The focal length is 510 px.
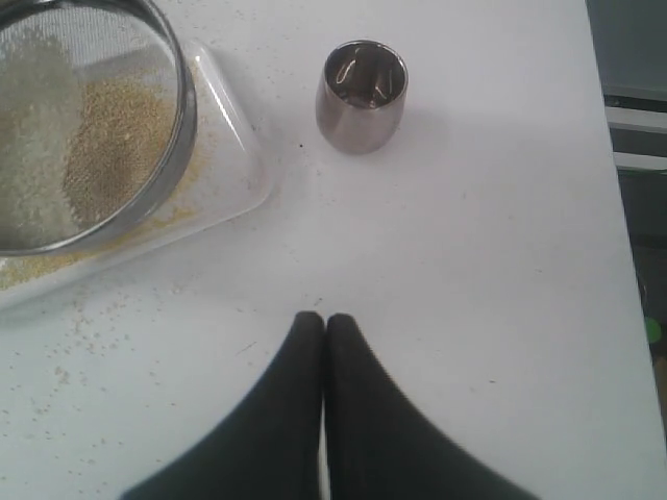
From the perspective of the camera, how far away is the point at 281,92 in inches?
19.32

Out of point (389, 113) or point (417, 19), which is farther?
point (417, 19)

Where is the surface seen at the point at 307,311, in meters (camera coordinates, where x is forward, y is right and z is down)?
(0.390, -0.018, 0.063)

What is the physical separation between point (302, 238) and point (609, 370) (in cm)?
25.5

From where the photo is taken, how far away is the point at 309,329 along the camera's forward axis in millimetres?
107

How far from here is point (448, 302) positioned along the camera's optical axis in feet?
1.334

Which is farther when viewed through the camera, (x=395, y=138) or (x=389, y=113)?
(x=395, y=138)

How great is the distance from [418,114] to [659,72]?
128.4 cm

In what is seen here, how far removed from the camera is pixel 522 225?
1.445ft

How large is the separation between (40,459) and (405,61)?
0.451 metres

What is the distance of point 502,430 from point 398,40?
1.233ft

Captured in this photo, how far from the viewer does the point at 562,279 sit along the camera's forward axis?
1.378 feet

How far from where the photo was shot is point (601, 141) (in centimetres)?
48.4

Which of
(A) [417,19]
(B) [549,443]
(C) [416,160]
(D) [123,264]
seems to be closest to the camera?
(B) [549,443]

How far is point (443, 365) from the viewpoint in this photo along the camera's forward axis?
0.385m

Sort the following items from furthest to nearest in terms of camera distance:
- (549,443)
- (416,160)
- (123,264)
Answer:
(416,160), (123,264), (549,443)

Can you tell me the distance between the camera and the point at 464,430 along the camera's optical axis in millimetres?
366

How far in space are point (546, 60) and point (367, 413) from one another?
53.3cm

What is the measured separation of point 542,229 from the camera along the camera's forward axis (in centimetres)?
43.9

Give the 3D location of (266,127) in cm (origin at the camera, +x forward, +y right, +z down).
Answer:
(47.2, -6.1, -9.4)

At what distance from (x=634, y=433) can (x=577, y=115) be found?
0.939 feet

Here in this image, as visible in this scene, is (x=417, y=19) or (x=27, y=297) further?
(x=417, y=19)

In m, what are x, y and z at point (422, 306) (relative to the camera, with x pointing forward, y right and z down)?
(0.404, 0.071, 0.061)
